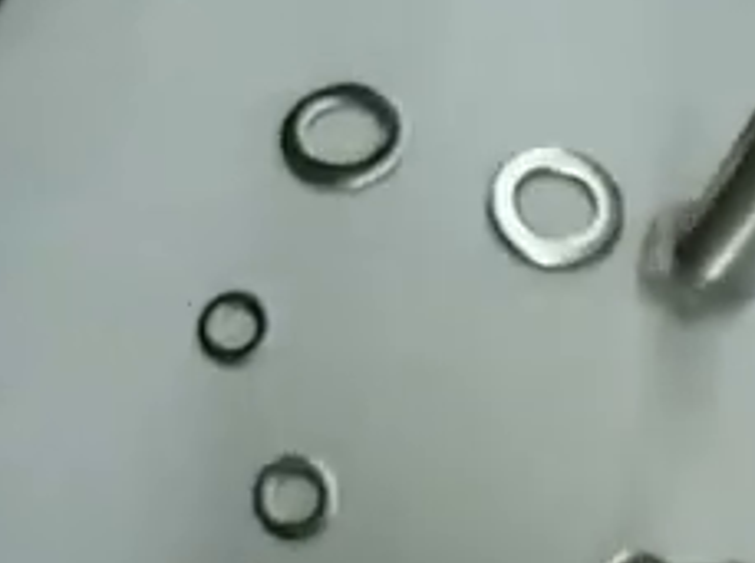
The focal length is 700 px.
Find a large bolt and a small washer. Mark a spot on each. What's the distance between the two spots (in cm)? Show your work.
Large bolt: pixel (707, 241), depth ≈ 15.0 cm
Small washer: pixel (588, 241), depth ≈ 17.6 cm
Offset in the image plane ≈ 2.2 cm
Depth offset = 17.6 - 15.0 = 2.6 cm
Distance = sqrt(offset in the image plane^2 + depth offset^2) = sqrt(2.2^2 + 2.6^2) = 3.4 cm
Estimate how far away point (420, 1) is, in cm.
20.9
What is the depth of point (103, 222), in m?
0.180
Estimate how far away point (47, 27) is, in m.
0.211
